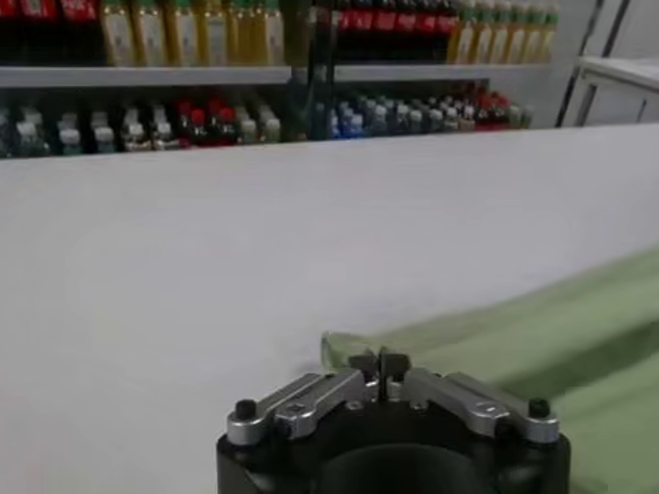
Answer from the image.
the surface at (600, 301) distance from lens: 29.3 cm.
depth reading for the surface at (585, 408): 25.2 cm.
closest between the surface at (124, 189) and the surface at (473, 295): The surface at (473, 295).
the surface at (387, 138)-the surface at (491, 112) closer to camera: The surface at (387, 138).
